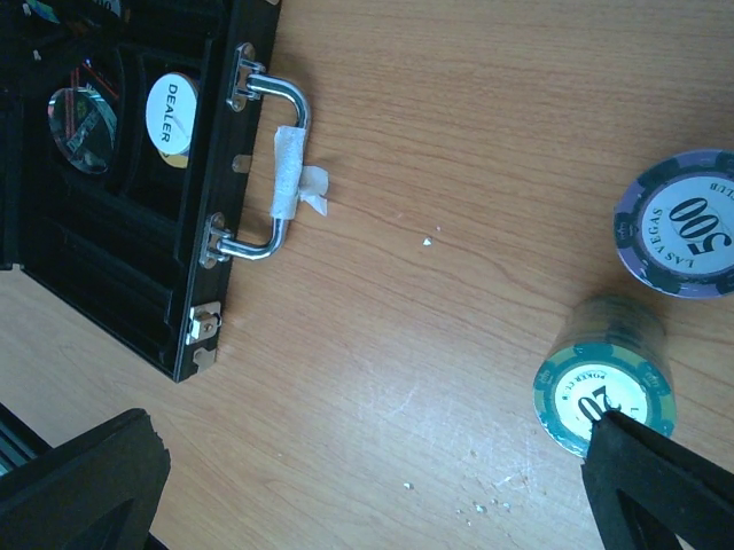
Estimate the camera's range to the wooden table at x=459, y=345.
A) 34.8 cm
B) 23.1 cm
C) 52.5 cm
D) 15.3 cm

B) 23.1 cm

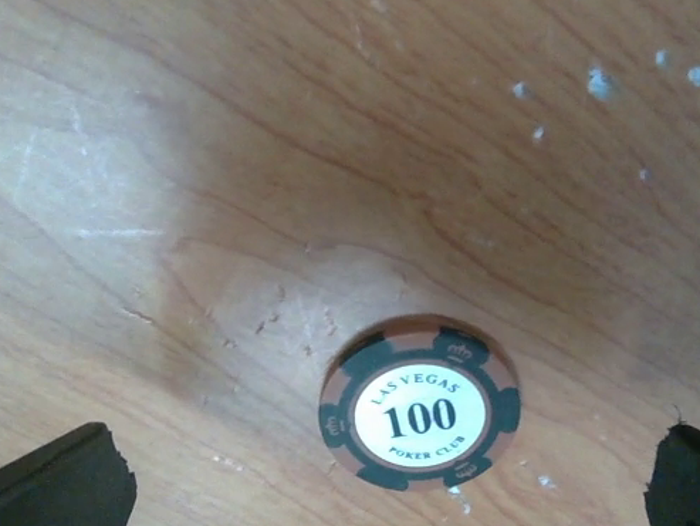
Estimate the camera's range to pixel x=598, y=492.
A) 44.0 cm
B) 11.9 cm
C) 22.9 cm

B) 11.9 cm

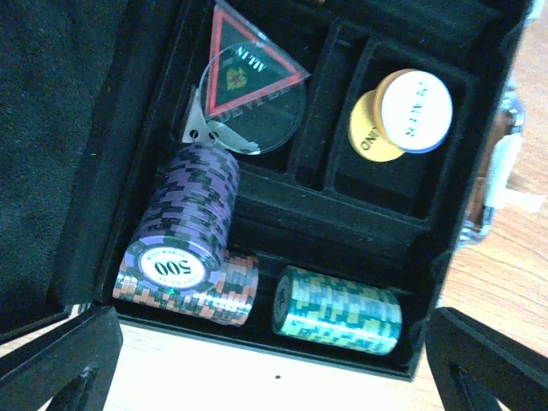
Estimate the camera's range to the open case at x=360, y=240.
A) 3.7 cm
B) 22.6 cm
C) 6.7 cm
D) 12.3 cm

B) 22.6 cm

